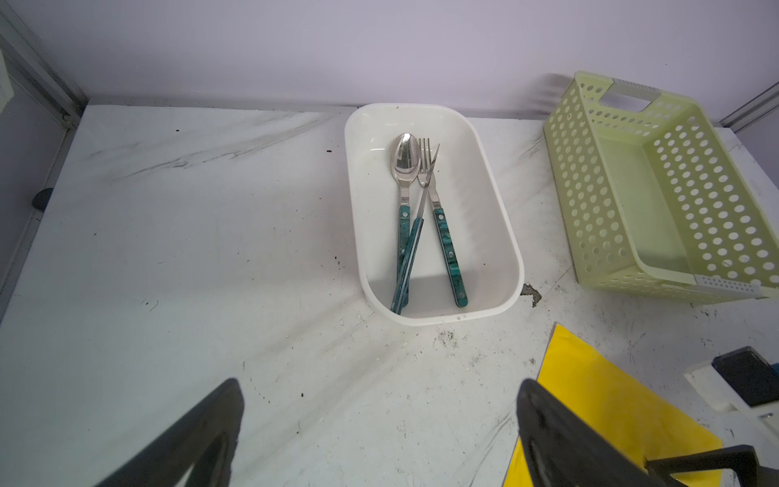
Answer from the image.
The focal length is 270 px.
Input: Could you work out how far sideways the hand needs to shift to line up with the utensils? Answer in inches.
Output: 2.1 in right, approximately.
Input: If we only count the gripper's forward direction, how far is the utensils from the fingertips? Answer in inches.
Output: Estimated 10.3 in.
